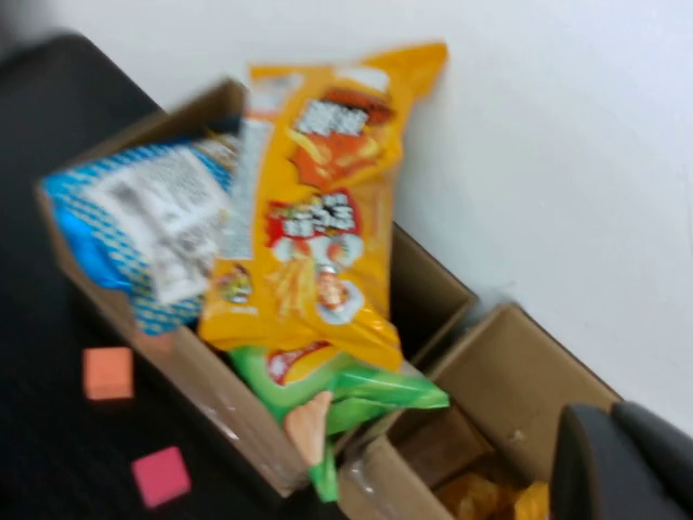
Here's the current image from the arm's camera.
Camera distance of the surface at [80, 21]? roughly 30.5 inches
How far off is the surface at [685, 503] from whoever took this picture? roughly 3.3 inches
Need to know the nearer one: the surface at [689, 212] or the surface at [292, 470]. the surface at [689, 212]
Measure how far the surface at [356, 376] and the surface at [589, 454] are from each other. roughly 14.8 inches
